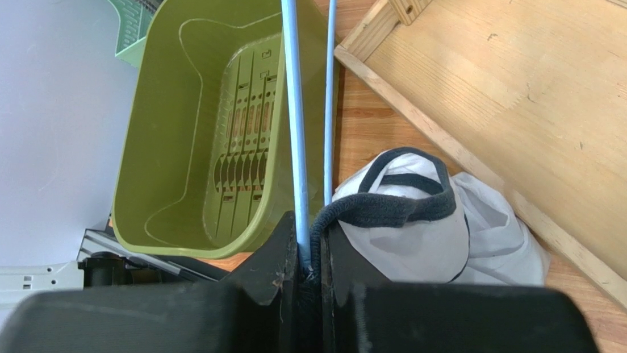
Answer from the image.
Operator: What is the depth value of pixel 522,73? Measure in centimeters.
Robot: 40.5
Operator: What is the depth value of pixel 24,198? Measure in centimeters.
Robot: 73.4
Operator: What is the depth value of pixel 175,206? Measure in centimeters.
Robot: 56.6
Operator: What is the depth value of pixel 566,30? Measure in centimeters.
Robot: 39.1
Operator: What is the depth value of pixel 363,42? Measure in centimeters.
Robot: 49.7
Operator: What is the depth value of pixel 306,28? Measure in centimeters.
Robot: 43.8
